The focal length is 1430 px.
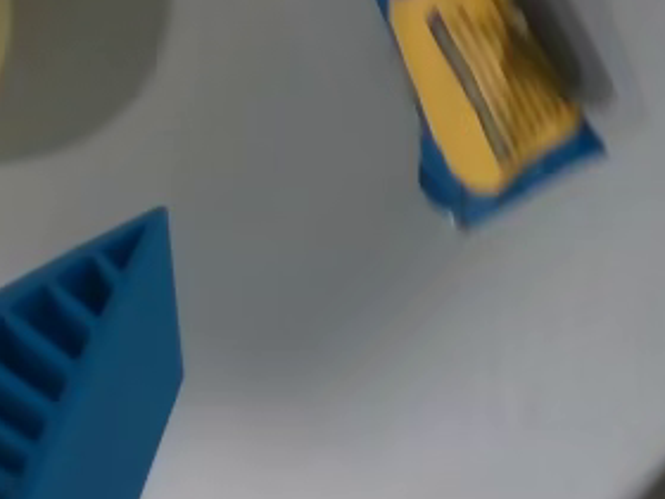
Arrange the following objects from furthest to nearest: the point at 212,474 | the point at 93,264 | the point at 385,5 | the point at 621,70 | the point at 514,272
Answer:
the point at 212,474 → the point at 514,272 → the point at 621,70 → the point at 385,5 → the point at 93,264

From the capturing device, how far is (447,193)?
31.9 cm

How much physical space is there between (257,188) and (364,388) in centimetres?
6.1

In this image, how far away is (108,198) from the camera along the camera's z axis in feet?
1.166

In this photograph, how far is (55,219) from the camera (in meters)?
0.359

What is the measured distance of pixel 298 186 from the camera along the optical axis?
34.9 centimetres

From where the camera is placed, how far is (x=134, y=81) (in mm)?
342

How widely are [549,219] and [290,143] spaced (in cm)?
6.5

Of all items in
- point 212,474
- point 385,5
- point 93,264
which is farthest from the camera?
point 212,474

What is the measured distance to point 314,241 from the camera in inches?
13.98

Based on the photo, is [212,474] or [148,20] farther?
[212,474]

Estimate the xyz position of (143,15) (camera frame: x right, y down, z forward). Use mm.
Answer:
(-43, -54, 334)

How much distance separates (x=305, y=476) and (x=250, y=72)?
0.370 feet

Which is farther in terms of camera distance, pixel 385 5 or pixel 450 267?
pixel 450 267

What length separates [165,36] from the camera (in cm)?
33.6

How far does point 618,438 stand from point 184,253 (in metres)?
0.122

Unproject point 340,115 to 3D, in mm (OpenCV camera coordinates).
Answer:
(2, -32, 340)

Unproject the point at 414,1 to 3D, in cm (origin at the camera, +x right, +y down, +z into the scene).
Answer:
(1.7, -5.1, 29.4)

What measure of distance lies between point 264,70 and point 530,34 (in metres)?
0.066

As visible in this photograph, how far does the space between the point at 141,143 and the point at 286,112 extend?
36 millimetres

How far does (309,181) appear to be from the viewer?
0.348 m

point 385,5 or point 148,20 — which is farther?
point 148,20

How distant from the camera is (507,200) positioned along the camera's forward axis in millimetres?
318
